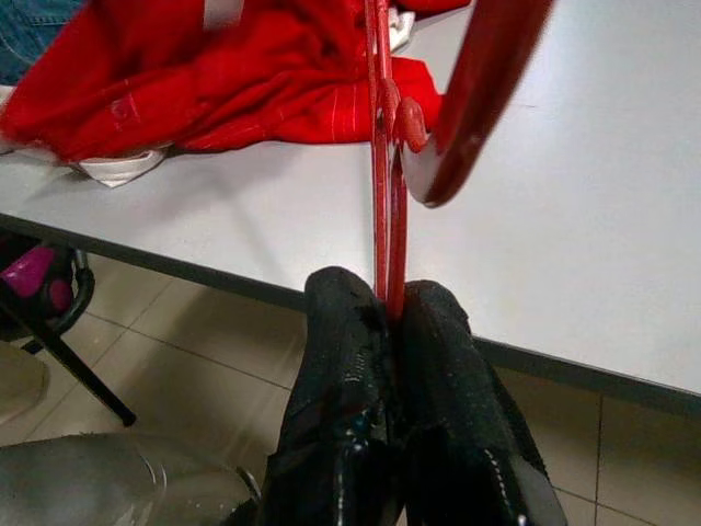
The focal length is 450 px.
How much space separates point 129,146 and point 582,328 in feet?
0.93

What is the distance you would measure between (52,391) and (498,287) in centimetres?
113.4

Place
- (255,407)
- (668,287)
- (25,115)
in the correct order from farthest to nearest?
(255,407)
(25,115)
(668,287)

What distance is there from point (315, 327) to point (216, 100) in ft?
0.87

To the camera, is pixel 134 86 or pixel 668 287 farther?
pixel 134 86

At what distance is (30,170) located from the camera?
1.051 feet

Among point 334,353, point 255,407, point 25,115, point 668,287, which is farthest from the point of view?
point 255,407

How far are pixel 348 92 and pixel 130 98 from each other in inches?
5.76

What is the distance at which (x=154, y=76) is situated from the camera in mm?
283

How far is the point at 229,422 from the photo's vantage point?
0.91m

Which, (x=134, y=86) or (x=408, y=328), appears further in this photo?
(x=134, y=86)

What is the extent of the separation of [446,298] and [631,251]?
0.16 meters

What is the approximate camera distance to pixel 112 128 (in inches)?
11.23

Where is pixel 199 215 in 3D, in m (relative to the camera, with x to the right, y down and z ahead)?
(-0.086, -0.026, 0.260)

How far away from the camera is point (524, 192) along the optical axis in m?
0.23

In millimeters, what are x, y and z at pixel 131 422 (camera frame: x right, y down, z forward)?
(-453, 346, 933)

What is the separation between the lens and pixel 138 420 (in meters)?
0.94

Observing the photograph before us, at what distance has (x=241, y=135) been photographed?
299mm

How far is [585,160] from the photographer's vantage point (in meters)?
0.24

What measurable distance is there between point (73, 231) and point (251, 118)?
5.24 inches

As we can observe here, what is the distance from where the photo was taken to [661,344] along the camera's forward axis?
16.3 cm

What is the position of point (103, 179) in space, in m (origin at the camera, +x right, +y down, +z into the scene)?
(-0.160, -0.053, 0.291)

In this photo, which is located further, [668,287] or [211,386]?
[211,386]
